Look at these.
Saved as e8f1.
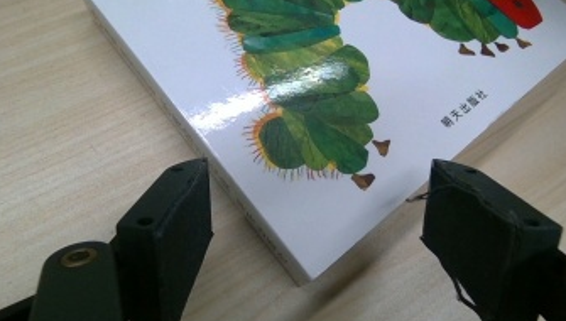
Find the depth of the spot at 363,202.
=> roughly 9.5 centimetres
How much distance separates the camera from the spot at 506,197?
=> roughly 7.4 centimetres
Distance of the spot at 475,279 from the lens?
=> roughly 7.4 centimetres
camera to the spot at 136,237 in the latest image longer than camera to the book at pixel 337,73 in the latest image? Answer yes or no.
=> no
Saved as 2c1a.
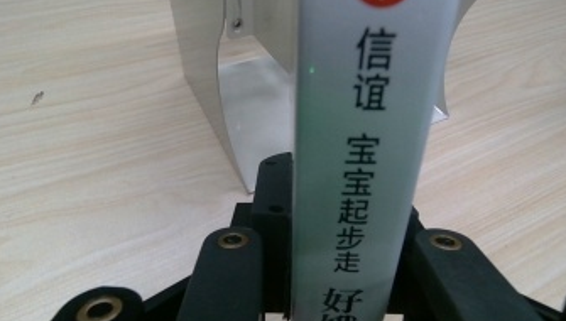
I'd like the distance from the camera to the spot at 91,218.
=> roughly 21.5 centimetres
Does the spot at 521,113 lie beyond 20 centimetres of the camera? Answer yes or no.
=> yes
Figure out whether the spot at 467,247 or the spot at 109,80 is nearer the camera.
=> the spot at 467,247
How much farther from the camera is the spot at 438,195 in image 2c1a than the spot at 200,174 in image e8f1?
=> 16.0 centimetres
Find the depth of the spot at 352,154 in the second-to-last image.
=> roughly 10.0 centimetres
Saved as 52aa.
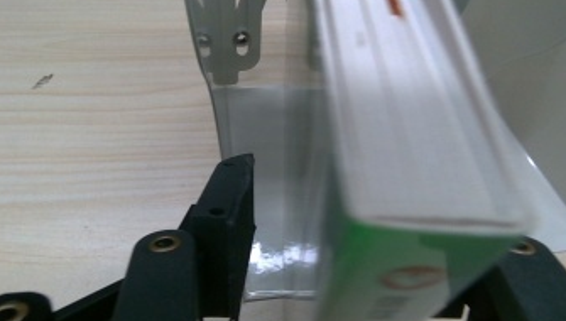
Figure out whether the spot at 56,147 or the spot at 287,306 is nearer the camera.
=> the spot at 287,306
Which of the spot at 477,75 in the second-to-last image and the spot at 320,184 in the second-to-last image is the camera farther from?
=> the spot at 477,75 in the second-to-last image
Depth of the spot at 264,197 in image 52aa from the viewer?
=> roughly 18.4 centimetres
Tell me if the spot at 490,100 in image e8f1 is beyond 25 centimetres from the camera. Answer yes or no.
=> no
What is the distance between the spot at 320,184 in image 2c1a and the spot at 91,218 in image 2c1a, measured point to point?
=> roughly 19.8 centimetres
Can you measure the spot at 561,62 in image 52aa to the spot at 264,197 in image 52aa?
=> roughly 17.3 centimetres
